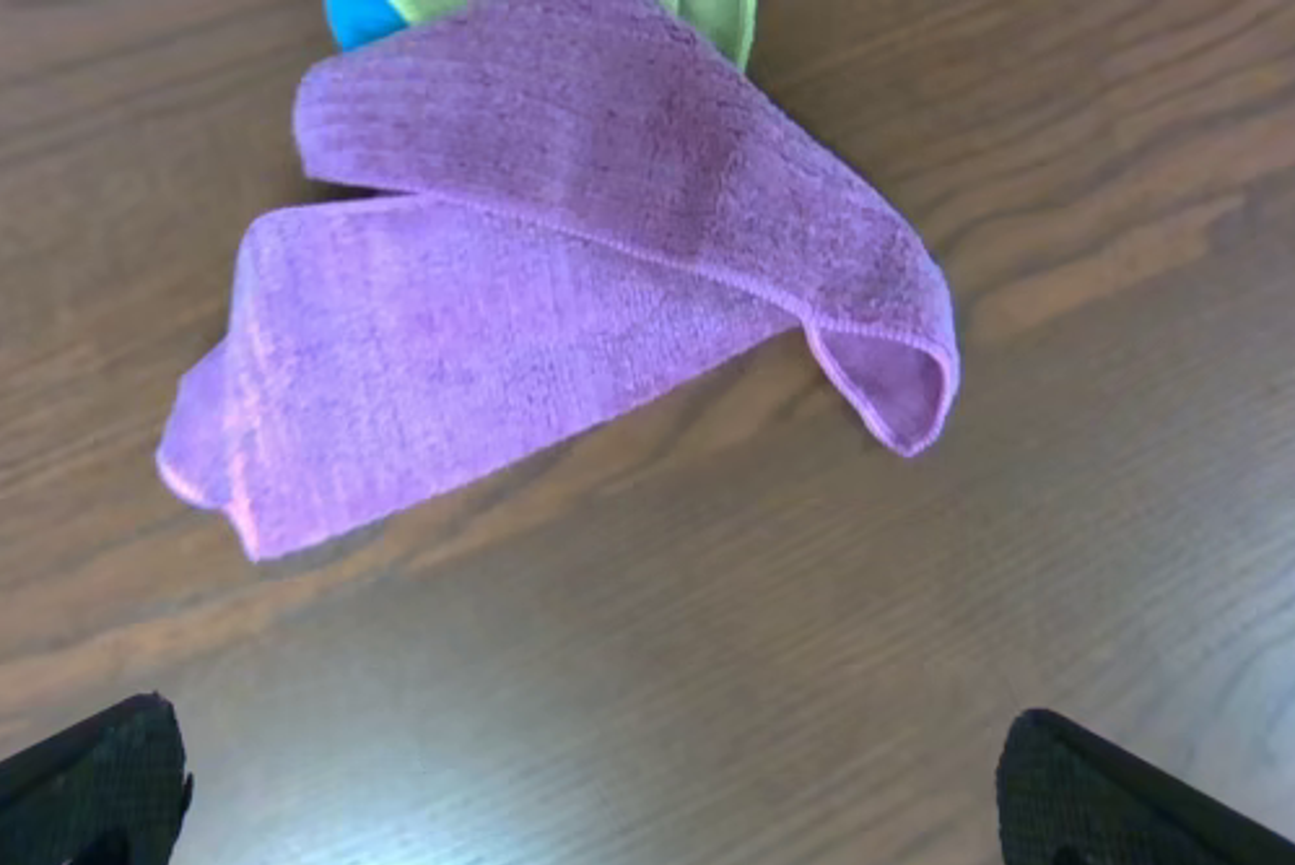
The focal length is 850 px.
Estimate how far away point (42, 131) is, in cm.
30.6
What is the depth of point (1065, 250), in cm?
31.3
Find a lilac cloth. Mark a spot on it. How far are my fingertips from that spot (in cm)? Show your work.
Where the fingertips would meet: pixel (582, 773), depth ≈ 9.5 cm
Lilac cloth: pixel (629, 229), depth ≈ 27.6 cm
Forward = object depth - fingertip depth = 27.6 - 9.5 = 18.1 cm
Right of the fingertips ≈ 1.5 cm
Down from the fingertips ≈ -11.1 cm
Distance = sqrt(forward^2 + right^2 + down^2) = sqrt(18.1^2 + 1.5^2 + (-11.1)^2) = 21.3 cm
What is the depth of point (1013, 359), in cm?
30.9
